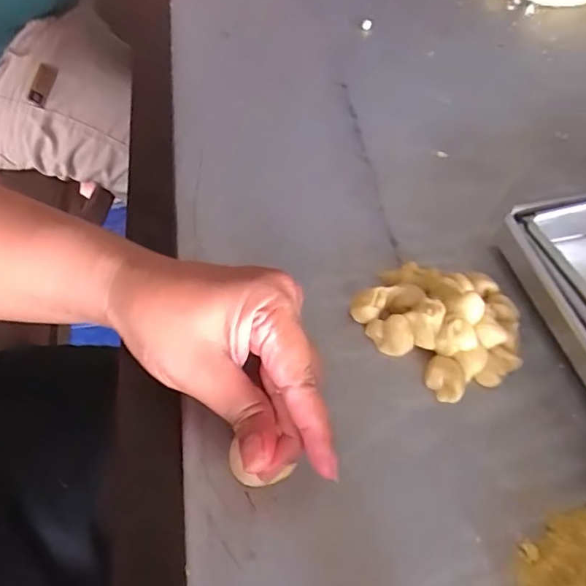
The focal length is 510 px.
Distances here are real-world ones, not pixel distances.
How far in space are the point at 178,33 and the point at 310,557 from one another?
501mm

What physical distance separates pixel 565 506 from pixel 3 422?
371mm

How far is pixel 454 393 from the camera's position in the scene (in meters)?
0.302

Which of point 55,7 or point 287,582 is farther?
point 55,7

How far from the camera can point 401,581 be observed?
0.248 metres

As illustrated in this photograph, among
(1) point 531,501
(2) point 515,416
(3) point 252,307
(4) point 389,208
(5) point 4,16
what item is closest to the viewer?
(3) point 252,307

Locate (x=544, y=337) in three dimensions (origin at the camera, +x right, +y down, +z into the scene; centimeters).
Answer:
(16.4, 3.1, 34.1)

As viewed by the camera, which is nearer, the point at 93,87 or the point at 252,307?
the point at 252,307

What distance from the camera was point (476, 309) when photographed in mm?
314

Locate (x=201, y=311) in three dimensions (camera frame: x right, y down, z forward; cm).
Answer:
(-4.3, 0.9, 23.8)

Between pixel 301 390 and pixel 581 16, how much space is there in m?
0.594

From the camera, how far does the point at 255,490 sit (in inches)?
10.41

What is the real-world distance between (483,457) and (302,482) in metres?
0.104

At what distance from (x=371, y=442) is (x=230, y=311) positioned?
11.8 centimetres

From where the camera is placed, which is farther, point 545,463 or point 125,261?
point 545,463

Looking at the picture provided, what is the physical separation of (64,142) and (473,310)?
23.32 inches

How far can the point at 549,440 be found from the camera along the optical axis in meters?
0.297

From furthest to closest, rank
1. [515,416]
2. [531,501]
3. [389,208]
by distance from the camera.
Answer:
[389,208] → [515,416] → [531,501]

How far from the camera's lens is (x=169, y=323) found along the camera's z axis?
0.775ft

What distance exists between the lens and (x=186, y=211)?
395 millimetres

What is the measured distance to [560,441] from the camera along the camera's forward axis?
0.297 meters

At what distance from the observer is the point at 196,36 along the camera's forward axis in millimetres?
527

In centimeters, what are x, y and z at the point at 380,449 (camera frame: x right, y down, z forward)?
(4.9, 9.0, 28.7)
